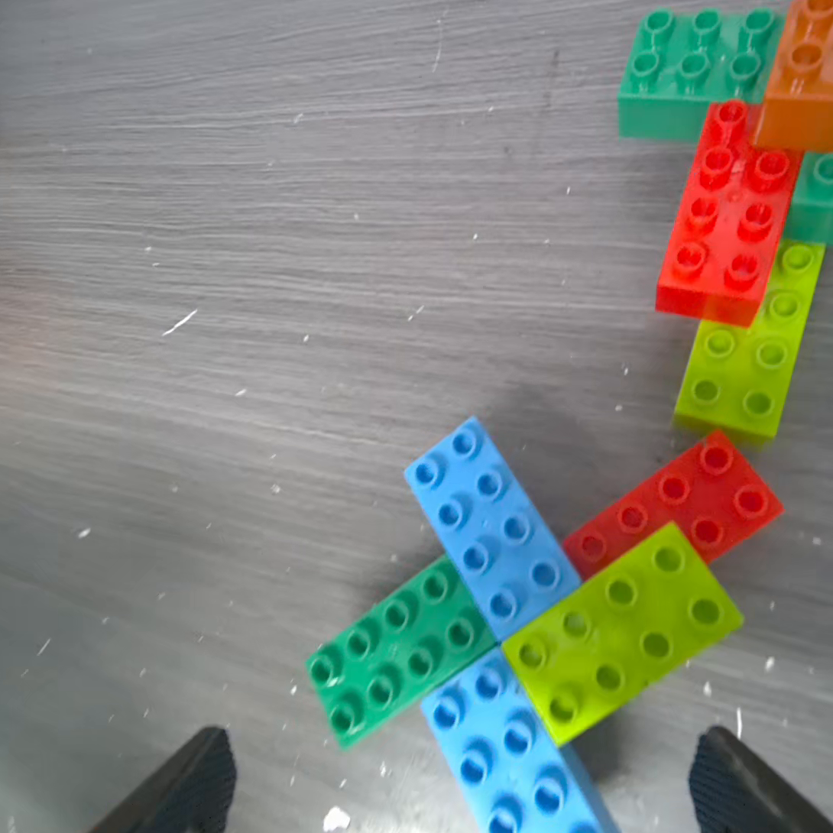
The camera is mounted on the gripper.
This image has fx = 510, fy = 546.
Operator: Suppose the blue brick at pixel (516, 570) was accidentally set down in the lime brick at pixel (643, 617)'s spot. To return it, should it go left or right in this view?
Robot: left
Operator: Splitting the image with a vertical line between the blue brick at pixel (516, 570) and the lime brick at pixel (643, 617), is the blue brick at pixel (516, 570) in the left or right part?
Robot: left
